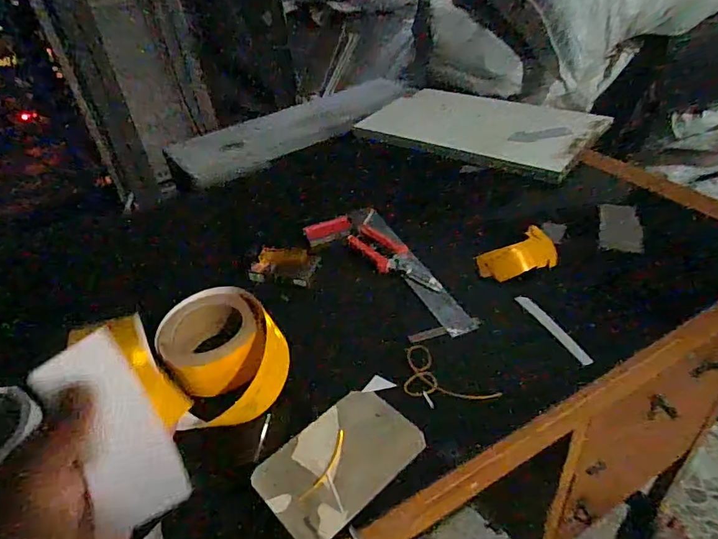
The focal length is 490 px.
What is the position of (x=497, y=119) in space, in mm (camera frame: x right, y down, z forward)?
(282, -306, 1004)

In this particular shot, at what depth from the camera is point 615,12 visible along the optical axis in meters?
0.974

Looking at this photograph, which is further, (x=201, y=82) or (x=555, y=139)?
(x=201, y=82)

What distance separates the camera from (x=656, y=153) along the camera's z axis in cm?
118.3

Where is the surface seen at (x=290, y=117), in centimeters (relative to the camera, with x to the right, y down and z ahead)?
(-15.8, -35.2, 114.2)

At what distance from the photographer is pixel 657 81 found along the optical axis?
1.171 meters

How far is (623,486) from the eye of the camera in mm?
1124

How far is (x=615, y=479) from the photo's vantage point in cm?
113.4

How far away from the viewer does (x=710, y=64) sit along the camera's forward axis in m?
1.080

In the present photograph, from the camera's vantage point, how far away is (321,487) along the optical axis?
454 millimetres

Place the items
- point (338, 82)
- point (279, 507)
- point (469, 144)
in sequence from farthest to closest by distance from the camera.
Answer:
point (338, 82) → point (469, 144) → point (279, 507)

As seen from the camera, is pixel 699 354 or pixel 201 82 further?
pixel 201 82

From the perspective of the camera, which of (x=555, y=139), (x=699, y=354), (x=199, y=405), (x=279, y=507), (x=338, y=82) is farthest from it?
(x=338, y=82)

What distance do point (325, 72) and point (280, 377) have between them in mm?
989

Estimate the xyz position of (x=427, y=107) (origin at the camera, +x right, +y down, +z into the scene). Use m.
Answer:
(0.153, -0.361, 1.098)

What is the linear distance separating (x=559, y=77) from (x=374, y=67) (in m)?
0.474

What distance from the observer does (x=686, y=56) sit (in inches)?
44.10

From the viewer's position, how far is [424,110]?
1.102m

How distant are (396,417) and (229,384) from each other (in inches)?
7.39

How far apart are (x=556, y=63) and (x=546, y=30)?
7.1 centimetres

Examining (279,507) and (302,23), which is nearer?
(279,507)

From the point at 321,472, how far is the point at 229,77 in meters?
1.055

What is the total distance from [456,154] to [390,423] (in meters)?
0.650
